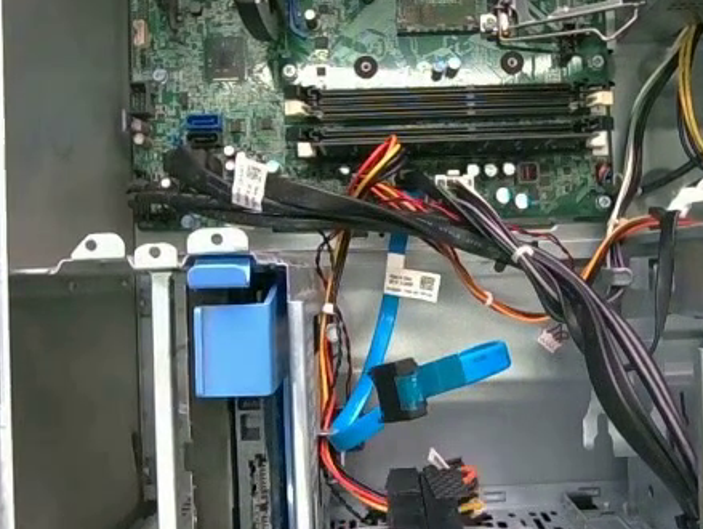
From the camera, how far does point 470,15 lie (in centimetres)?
31.9

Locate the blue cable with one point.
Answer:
[383,327]

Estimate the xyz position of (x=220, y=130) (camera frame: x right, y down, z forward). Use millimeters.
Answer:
(-65, -67, 320)

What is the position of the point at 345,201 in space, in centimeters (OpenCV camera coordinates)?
(-0.2, -2.5, 24.7)

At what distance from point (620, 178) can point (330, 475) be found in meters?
0.202

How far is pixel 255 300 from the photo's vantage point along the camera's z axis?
19.4 centimetres

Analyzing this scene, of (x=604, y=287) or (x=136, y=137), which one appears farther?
(x=136, y=137)

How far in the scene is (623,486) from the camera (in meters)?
0.329

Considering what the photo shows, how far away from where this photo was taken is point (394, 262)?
279 mm

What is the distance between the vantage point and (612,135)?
31.9 cm

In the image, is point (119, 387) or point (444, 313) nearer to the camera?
point (119, 387)

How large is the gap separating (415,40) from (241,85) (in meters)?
0.092

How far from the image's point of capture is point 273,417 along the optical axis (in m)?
0.192

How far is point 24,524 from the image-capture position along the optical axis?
0.214m

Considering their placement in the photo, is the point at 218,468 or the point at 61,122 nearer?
the point at 218,468

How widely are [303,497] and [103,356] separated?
142 millimetres

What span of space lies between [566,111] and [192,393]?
0.745ft

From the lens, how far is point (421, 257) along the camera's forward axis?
330 millimetres
